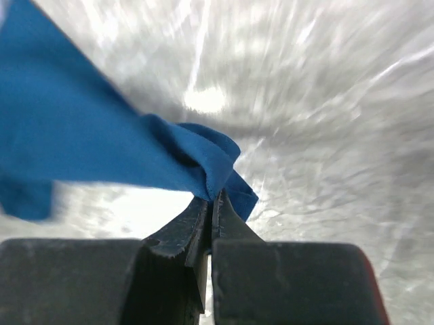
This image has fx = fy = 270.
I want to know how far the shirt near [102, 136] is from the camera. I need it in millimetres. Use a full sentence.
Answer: The distance from the camera to the shirt near [102, 136] is 284 mm.
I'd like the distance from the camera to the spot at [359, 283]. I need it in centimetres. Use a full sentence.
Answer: The spot at [359, 283] has a depth from the camera of 3.0 cm.
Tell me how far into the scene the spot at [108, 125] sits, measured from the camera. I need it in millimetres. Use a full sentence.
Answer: The range from the camera to the spot at [108, 125] is 279 mm.
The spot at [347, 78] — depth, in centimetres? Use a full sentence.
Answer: Relative to the camera, the spot at [347, 78] sits at a depth of 23.3 cm.
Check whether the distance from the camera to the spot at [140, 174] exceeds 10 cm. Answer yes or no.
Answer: yes
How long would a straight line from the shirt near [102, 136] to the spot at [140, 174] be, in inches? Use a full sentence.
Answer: The 3D distance between the shirt near [102, 136] and the spot at [140, 174] comes to 2.3 in.
